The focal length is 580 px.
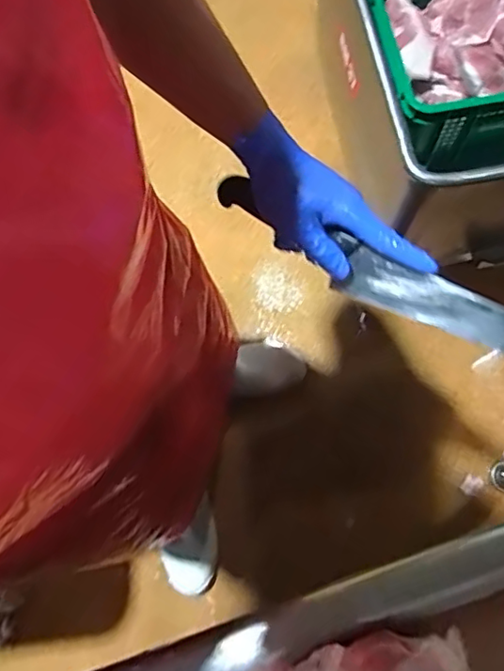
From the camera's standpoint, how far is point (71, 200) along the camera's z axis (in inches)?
9.78

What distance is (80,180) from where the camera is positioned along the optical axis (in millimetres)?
247

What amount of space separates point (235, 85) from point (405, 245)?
0.185 metres

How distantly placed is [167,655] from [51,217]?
38.8 cm

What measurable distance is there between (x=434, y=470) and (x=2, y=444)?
3.753 ft

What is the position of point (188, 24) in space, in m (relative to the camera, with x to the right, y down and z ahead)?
(-0.050, -0.238, 0.407)

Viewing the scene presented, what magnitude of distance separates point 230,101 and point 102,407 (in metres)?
0.237

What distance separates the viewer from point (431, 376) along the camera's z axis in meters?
1.297

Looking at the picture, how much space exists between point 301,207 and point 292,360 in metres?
0.890

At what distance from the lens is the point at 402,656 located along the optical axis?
1.563 feet

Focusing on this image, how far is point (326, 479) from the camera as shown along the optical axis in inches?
54.13

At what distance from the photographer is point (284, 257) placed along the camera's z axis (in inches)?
53.76

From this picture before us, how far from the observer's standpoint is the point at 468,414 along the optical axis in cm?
126.9

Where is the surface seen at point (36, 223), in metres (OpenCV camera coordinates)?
(-0.083, -0.048, 0.236)

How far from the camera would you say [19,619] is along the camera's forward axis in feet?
4.463

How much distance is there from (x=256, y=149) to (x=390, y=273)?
149mm

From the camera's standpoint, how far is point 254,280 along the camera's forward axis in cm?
137.0

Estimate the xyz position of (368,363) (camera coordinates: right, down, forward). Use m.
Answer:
(0.275, 0.046, 1.356)
